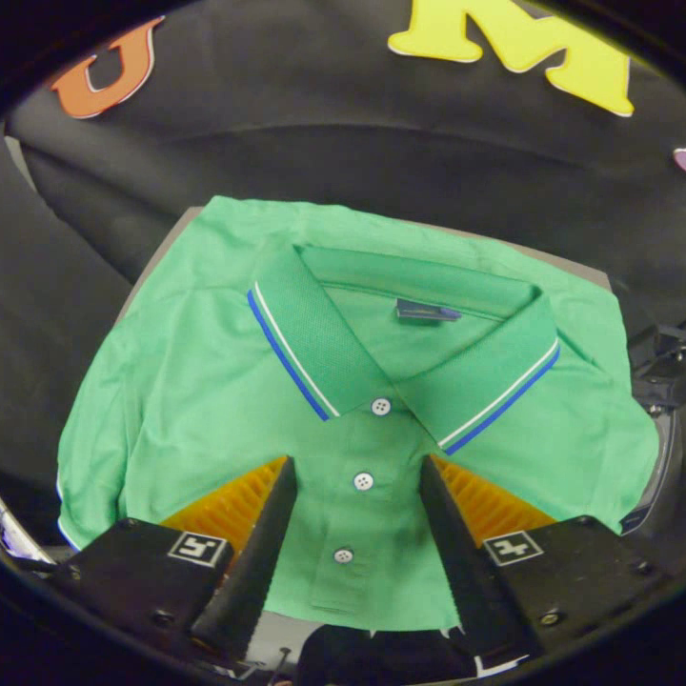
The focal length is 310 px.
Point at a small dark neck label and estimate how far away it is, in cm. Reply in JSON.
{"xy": [427, 312], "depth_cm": 14.7}
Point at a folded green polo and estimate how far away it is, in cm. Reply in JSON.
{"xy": [201, 380], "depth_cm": 13.6}
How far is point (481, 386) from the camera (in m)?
0.13
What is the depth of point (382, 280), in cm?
15.5
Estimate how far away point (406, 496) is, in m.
0.12
